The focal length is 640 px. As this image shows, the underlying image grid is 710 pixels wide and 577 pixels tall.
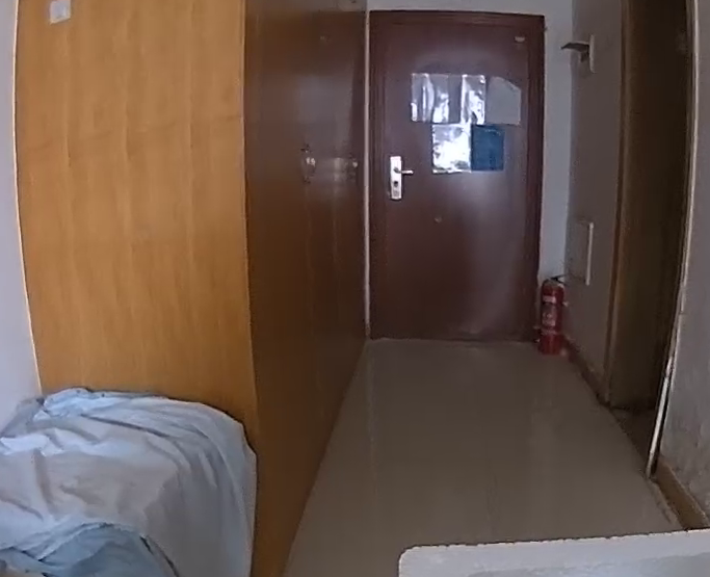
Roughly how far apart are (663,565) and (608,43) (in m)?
3.09

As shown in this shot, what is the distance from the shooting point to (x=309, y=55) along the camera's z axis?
2006 mm

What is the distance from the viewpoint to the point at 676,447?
191.2 cm

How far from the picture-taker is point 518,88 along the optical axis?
360.8 cm

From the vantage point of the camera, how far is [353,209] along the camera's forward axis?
3192 millimetres

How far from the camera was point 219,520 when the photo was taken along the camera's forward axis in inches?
49.87

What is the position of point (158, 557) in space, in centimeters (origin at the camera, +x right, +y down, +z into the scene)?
(-35.0, 44.9, 99.9)

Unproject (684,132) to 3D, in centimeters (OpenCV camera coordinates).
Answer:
(134.1, -71.6, 238.6)

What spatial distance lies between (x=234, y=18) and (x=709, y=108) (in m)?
1.41

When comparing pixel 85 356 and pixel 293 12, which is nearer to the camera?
pixel 85 356

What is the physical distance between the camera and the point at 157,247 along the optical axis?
1.40 metres

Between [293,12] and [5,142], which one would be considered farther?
[293,12]

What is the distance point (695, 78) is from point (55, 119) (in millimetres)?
1867

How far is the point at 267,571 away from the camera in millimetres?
1499

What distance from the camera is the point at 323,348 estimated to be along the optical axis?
2360 millimetres

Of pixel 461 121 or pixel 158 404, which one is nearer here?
pixel 158 404

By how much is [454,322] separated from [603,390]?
1.22 meters
